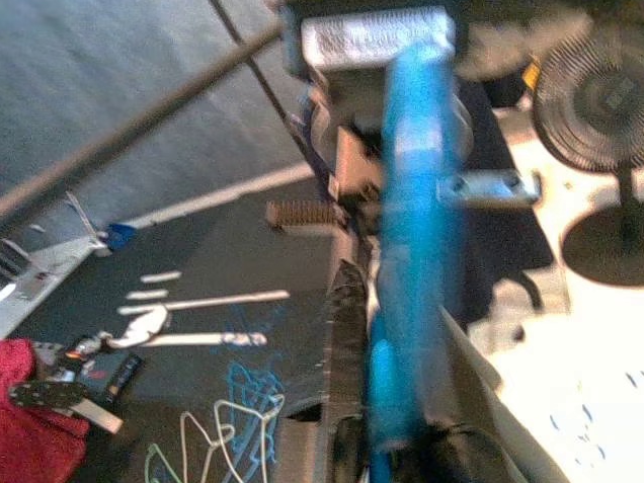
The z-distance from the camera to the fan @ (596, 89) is 37.6 in.
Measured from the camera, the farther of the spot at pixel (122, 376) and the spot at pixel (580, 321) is the spot at pixel (122, 376).
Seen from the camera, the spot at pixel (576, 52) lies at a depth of 37.0 in.
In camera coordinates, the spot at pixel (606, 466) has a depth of 31.4 in.
